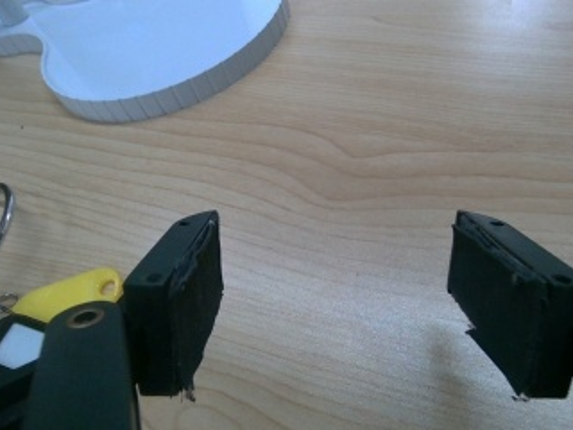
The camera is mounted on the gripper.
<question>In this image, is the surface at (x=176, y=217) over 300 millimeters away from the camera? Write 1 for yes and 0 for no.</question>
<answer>0</answer>
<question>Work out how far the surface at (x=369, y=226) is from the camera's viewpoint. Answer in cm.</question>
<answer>Approximately 15.4 centimeters</answer>
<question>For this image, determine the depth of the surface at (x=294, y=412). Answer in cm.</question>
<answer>Approximately 12.3 centimeters</answer>
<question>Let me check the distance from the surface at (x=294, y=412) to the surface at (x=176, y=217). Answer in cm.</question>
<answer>Approximately 9.9 centimeters</answer>
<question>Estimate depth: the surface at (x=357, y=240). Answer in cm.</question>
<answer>Approximately 15.2 centimeters</answer>
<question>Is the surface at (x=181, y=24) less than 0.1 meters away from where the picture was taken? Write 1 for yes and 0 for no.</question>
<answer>0</answer>
